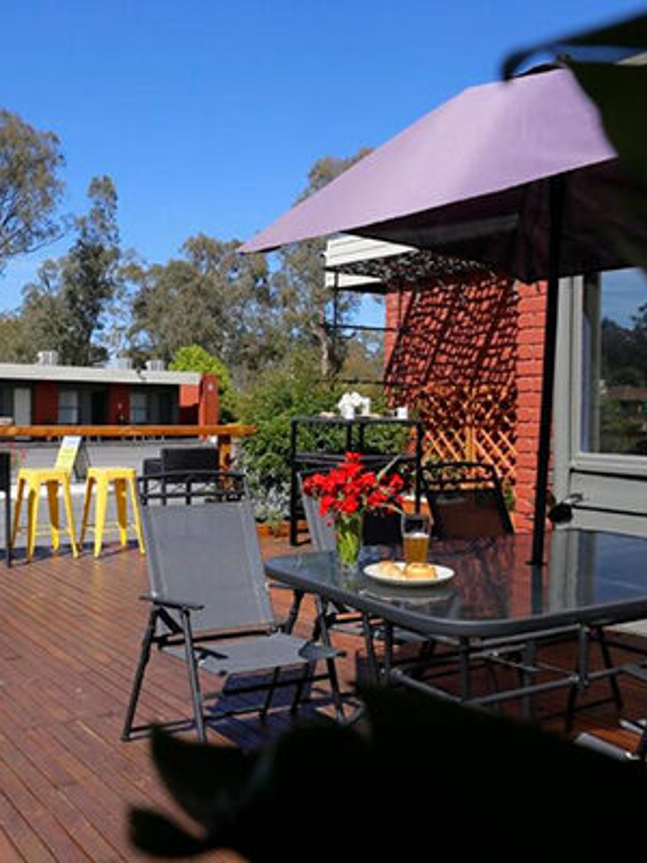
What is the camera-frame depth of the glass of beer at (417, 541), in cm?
310.5
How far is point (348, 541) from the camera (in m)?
3.309
